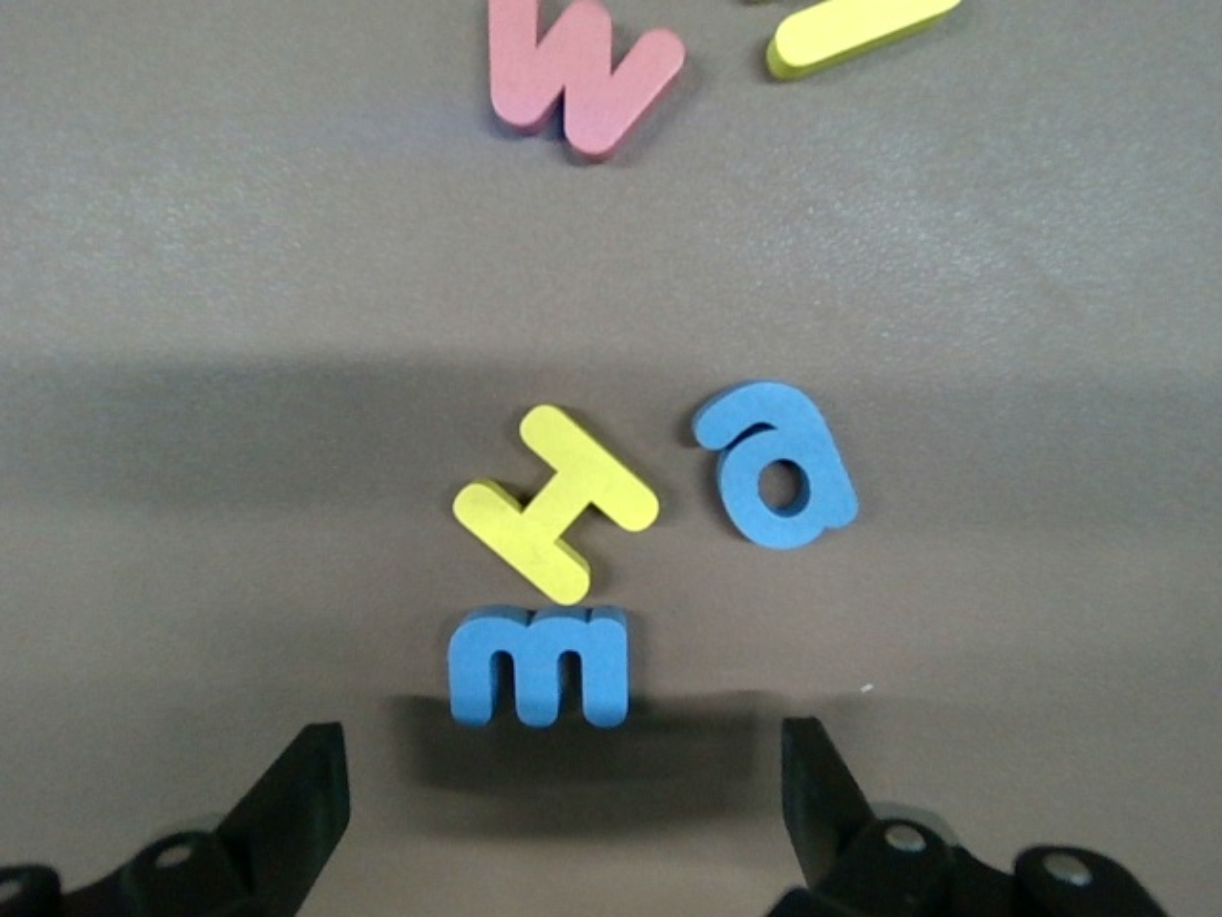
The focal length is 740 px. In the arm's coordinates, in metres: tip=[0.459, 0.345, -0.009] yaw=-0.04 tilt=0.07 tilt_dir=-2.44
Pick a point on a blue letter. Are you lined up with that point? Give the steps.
Blue letter: pixel (541, 639)
Spot straight below the gripper: (566, 730)
Error right in the picture: about -0.003 m
Error up in the picture: about 0.026 m
Picture right, in the arm's axes = (cos(yaw), sin(yaw)) = (cos(-0.04), sin(-0.04)) = (0.999, -0.040)
Picture up, in the arm's axes = (-sin(yaw), cos(yaw)) = (0.040, 0.999)
Move = error right * picture right + error up * picture up = -0.003 * (0.999, -0.040) + 0.026 * (0.040, 0.999) = (-0.002, 0.026) m
New position = tip + move = (0.459, 0.345) + (-0.002, 0.026) = (0.457, 0.371) m
Distance to move = sqrt((-0.002)^2 + 0.026^2) = 0.026 m
Lined up (within 0.02 m)? 0.026 >= 0.02, so no
